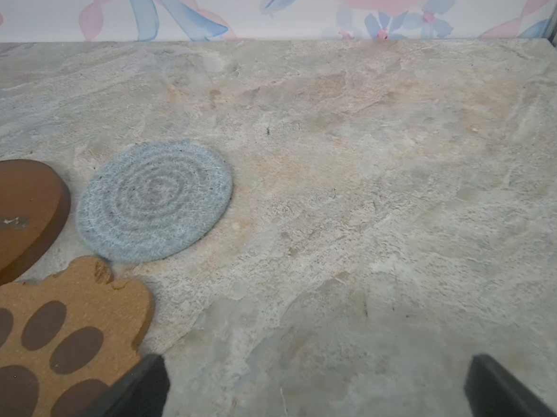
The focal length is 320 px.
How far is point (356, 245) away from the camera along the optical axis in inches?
7.92

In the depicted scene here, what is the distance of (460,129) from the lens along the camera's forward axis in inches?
9.97

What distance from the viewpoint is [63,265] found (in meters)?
0.220

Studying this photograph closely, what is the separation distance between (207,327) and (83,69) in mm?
323

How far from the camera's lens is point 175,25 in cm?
41.6

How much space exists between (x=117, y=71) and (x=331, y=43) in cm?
23.5

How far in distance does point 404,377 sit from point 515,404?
0.095 meters

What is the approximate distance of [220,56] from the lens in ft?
1.176

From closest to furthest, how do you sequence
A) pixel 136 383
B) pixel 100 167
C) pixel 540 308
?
pixel 136 383 → pixel 540 308 → pixel 100 167

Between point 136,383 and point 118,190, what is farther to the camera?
point 118,190

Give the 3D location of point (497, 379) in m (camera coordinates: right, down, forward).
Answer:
(0.055, 0.040, 0.076)

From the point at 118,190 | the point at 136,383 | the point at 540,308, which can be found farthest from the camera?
the point at 118,190

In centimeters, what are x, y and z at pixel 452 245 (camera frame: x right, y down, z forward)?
(11.1, 2.2, 19.3)

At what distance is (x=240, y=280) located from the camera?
19.7 centimetres

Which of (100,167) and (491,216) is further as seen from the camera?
(100,167)

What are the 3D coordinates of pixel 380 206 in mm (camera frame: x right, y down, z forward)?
(72, -1, 217)

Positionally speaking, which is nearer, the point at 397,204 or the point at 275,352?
the point at 275,352

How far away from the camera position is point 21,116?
321mm

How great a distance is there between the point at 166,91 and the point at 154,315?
0.216 m

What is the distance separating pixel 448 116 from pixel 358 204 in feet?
0.424

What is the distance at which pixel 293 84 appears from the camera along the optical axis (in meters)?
0.315

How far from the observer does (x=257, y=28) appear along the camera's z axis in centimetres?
40.4

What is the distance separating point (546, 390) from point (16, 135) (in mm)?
412
